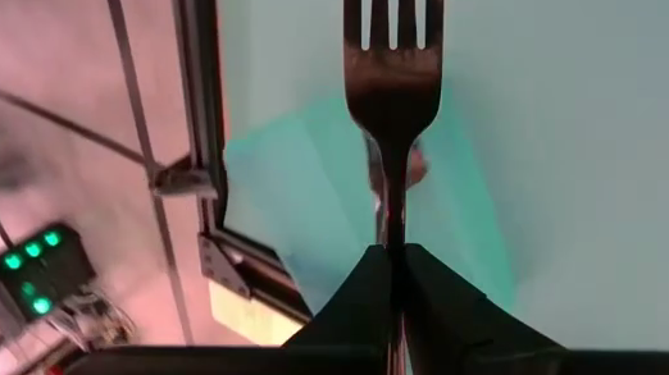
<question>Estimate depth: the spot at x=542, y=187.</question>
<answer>0.230 meters</answer>
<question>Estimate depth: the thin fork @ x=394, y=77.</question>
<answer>0.099 meters</answer>
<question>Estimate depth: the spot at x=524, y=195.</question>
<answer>0.238 meters</answer>
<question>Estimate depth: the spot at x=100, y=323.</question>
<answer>3.293 meters</answer>
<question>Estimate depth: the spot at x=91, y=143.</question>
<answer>2.053 meters</answer>
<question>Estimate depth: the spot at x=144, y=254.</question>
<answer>2.395 meters</answer>
